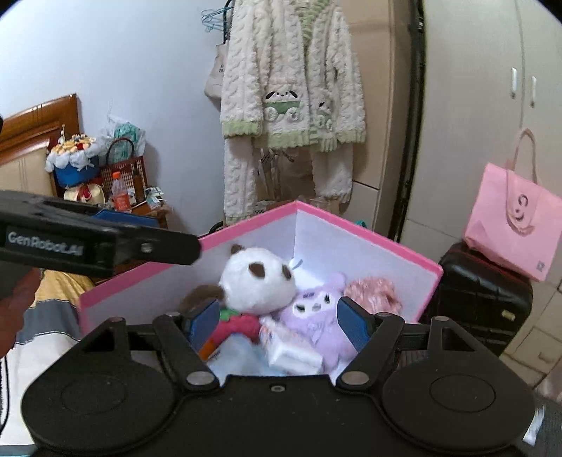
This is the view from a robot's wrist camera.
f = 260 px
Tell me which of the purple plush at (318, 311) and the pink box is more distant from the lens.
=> the purple plush
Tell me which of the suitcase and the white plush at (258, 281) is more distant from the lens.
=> the suitcase
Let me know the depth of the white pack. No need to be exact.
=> 19 centimetres
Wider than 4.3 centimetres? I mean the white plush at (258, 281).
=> yep
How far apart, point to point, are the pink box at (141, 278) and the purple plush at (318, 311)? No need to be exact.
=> 18 centimetres
